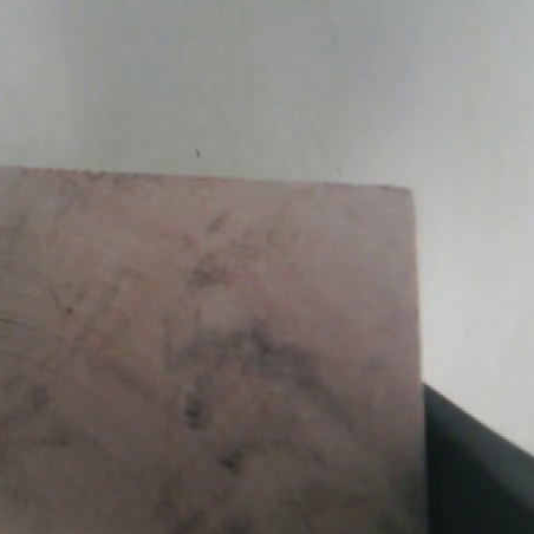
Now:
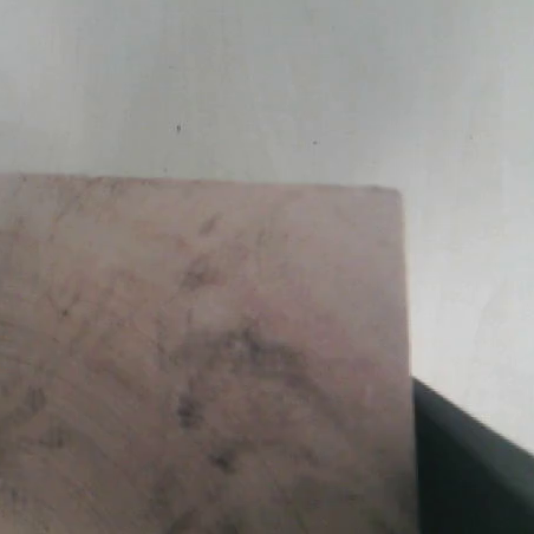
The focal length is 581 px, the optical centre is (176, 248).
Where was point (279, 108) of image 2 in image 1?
[300, 117]
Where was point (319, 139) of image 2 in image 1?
[343, 152]
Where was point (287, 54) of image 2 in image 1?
[309, 60]
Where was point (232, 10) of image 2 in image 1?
[249, 10]
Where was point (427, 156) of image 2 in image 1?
[455, 170]
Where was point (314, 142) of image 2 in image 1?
[338, 154]
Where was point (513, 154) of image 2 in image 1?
out of view
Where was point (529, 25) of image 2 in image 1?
out of view
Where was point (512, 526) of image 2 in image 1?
on the gripper
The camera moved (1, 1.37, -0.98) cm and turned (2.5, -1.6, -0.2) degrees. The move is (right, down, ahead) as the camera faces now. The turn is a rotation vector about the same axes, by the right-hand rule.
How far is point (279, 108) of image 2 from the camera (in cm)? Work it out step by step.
Same point in image 1: (300, 117)
Lens distortion: small
With the camera's turn undone = (300, 117) rotated by (-2.5, 1.6, 0.2) degrees = (316, 143)
Shift in x = 316 - 279 = 37 px
Pixels from centre = 316 - 176 = 140 px
Depth = (focal length × move right - pixels from centre × move ahead) / shift = (581 × 1 - 140 × (-0.98)) / 37 = (581 - (-137.2)) / 37 = 718.2 / 37 = 19.4 cm
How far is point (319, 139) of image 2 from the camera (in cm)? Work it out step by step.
Same point in image 1: (343, 152)
Lens distortion: small
With the camera's turn undone = (343, 152) rotated by (-2.5, 1.6, 0.2) degrees = (360, 178)
Shift in x = 360 - 319 = 41 px
Pixels from centre = 360 - 176 = 184 px
Depth = (focal length × move right - pixels from centre × move ahead) / shift = (581 × 1 - 184 × (-0.98)) / 41 = (581 - (-180.32)) / 41 = 761.32 / 41 = 18.6 cm
